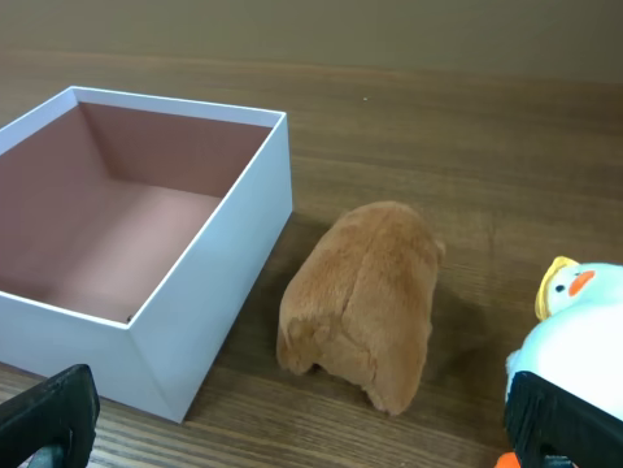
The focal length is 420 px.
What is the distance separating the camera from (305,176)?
1.311 ft

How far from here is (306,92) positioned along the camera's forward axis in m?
0.530

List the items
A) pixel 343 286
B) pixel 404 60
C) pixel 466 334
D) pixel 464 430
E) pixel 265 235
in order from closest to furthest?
pixel 343 286 < pixel 464 430 < pixel 466 334 < pixel 265 235 < pixel 404 60

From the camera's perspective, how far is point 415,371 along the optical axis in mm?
214

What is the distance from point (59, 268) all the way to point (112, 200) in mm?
83

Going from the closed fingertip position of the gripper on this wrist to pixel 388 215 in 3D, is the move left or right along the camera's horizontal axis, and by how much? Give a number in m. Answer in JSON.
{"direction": "right", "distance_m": 0.040}

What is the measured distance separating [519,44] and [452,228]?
33.0 centimetres

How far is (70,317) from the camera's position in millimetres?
174

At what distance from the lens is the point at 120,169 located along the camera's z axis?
1.260 feet

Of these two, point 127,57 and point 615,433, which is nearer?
point 615,433

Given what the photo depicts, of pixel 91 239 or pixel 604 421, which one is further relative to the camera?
pixel 91 239

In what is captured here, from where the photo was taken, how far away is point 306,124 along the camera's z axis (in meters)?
0.471

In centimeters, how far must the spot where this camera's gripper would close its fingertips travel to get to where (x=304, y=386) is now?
16.1

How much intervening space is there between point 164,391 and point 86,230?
19.9 centimetres

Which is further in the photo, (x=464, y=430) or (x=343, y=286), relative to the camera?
(x=464, y=430)

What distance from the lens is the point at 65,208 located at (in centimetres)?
35.1

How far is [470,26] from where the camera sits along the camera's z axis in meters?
0.522

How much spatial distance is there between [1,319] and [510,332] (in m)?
0.288

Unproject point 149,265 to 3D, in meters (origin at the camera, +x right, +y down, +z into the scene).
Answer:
(-0.122, 0.024, 0.316)

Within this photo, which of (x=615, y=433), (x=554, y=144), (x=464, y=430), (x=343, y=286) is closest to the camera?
(x=615, y=433)

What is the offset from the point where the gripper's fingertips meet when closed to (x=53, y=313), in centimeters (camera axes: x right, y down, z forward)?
(-10.9, -0.1, 8.2)

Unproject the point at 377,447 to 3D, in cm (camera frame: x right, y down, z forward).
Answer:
(3.4, 11.2, 22.0)

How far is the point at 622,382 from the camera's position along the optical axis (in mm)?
167

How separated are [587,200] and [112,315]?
39.1cm

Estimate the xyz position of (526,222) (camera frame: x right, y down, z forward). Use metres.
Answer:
(0.176, -0.009, 0.344)

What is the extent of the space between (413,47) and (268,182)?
0.378 metres

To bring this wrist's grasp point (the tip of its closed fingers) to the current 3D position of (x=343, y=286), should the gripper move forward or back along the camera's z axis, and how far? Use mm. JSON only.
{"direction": "forward", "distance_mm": 103}
